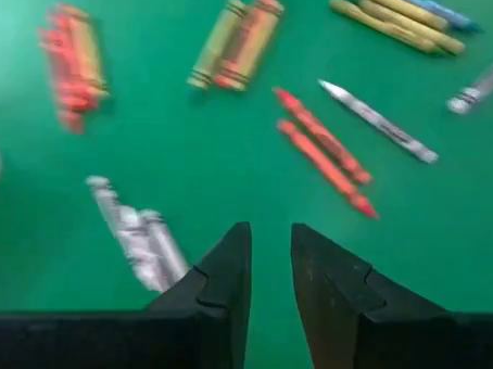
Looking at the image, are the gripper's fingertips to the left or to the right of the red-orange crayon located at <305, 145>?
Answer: left
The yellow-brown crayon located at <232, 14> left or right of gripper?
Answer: left
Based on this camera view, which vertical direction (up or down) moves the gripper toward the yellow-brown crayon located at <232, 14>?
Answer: up
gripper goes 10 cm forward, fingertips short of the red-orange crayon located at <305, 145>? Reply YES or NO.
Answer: YES
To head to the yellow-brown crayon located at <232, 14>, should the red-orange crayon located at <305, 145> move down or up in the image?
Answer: up
